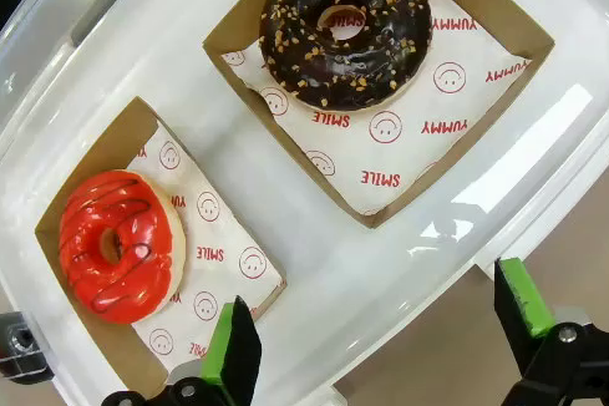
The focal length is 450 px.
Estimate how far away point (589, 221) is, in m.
0.216
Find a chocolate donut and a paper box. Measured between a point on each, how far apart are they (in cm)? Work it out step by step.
Chocolate donut: pixel (353, 72), depth: about 22.0 cm
Paper box: pixel (133, 127), depth: about 26.7 cm
Difference in the image plane: about 13.6 cm
Depth difference = 26.7 - 22.0 = 4.7 cm
Distance = sqrt(difference in the image plane^2 + depth difference^2) = sqrt(13.6^2 + 4.7^2) = 14.4 cm
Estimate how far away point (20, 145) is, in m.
0.306
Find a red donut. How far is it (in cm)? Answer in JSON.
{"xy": [115, 214], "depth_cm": 24.3}
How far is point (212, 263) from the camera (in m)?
0.251
